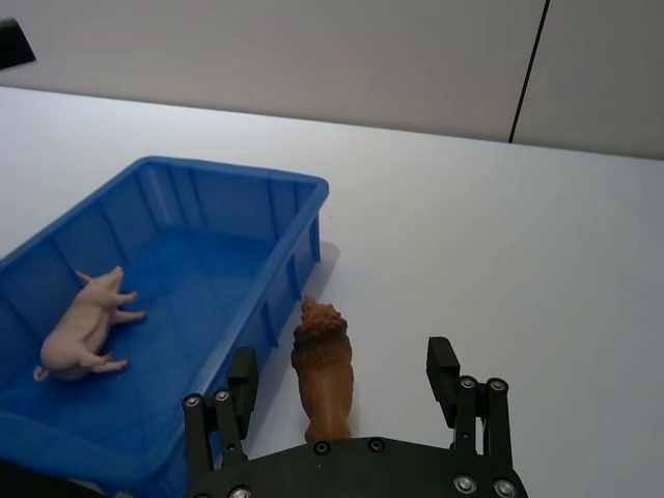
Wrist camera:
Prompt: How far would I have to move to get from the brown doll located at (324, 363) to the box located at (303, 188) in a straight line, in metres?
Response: 0.158 metres

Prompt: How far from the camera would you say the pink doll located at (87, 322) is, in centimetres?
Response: 27.1 centimetres

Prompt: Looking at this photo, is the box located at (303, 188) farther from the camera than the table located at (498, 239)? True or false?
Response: false

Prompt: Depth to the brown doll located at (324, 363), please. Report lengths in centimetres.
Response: 21.6 centimetres

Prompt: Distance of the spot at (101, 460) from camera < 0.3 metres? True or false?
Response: true

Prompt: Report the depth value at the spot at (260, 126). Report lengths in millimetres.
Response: 574 millimetres

